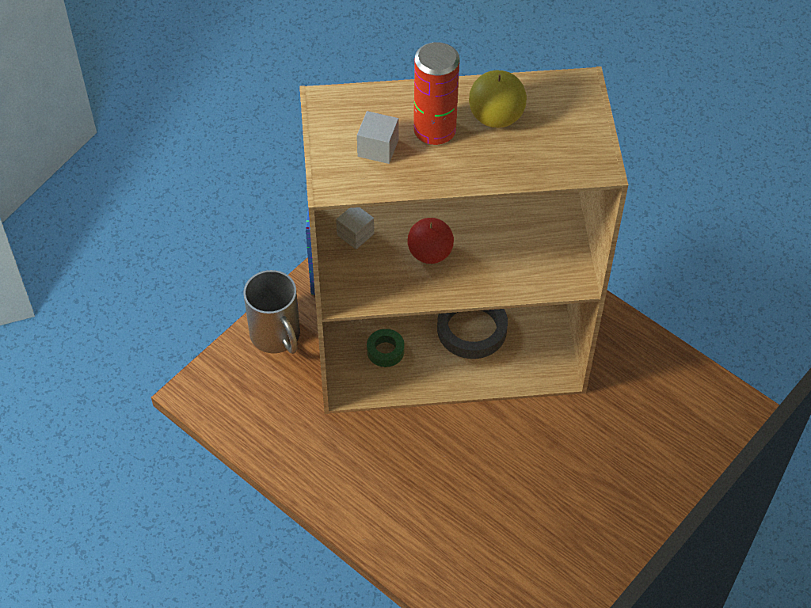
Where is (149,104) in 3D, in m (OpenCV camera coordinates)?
(-0.619, -0.483, 3.612)

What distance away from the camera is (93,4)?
3.802 metres

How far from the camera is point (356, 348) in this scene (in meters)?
2.267

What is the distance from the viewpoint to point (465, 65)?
369.0 centimetres

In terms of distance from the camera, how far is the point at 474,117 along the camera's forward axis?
1886mm

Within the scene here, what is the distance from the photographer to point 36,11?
3.139 metres

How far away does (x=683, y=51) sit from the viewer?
3.720 meters

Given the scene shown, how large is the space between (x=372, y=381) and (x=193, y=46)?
1.737 m

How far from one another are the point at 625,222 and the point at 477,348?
126.6 cm

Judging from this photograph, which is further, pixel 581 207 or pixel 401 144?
pixel 581 207

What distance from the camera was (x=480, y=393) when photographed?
7.294 feet

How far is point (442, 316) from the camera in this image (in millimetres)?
2272

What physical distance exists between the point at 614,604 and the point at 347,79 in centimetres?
205.0

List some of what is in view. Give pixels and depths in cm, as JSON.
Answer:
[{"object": "cube", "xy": [378, 137], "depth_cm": 181.2}]

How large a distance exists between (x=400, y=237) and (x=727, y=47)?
1.917 m

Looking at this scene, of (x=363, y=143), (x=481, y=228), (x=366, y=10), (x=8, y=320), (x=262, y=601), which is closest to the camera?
(x=363, y=143)

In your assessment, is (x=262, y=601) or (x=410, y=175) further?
(x=262, y=601)

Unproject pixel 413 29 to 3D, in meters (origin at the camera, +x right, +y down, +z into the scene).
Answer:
(0.021, -0.690, 3.758)
